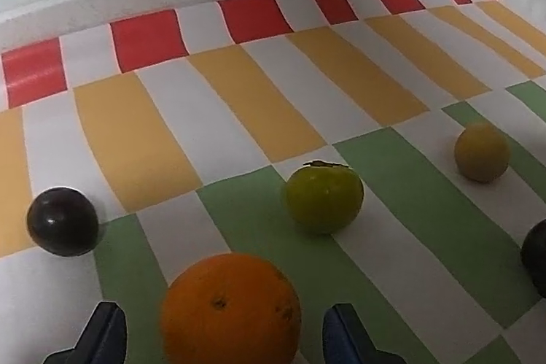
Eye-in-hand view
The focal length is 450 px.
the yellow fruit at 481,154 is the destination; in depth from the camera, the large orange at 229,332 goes farther
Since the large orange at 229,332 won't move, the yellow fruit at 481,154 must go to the left in the image to meet it.
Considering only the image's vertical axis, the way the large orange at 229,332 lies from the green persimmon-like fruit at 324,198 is down.
